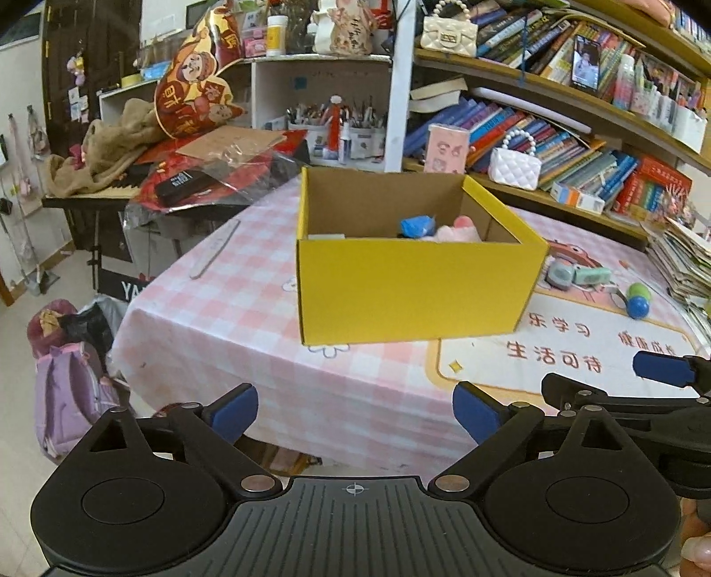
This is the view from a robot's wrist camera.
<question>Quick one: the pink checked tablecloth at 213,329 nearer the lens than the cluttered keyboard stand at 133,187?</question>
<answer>yep</answer>
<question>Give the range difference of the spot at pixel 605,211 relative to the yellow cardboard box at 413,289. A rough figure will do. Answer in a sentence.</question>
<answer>It's 39 cm farther away.</answer>
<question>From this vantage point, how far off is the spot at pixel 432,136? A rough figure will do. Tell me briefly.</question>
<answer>Around 58 cm.</answer>
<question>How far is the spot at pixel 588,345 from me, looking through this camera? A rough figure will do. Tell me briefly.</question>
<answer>Close to 35 cm.</answer>
